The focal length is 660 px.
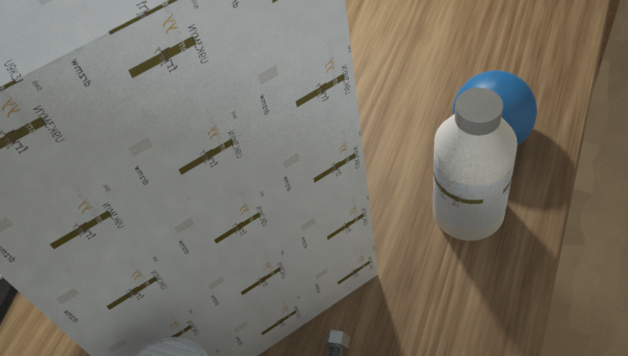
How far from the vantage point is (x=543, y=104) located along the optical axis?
58.3 centimetres

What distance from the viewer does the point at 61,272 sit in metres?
0.31

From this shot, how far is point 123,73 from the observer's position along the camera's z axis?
0.25 meters

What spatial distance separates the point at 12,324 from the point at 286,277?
0.25m

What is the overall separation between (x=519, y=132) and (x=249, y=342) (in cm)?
26.0

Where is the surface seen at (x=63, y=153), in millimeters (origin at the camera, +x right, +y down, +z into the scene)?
(-99, -10, 263)

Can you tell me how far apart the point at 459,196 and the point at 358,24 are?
0.27 meters

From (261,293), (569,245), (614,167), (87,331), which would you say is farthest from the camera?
(614,167)

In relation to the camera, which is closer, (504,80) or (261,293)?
(261,293)

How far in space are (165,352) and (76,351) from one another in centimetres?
18.9

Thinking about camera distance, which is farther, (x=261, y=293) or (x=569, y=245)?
(x=569, y=245)

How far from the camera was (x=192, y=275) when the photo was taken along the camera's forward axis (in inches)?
14.55

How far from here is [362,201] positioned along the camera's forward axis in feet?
1.38

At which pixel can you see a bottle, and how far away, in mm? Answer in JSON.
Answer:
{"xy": [473, 166], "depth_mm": 442}

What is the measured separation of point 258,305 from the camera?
1.425ft

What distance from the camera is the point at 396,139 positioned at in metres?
0.58

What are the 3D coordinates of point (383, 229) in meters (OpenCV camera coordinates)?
(0.056, 0.041, 0.531)

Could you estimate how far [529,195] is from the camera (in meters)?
0.53
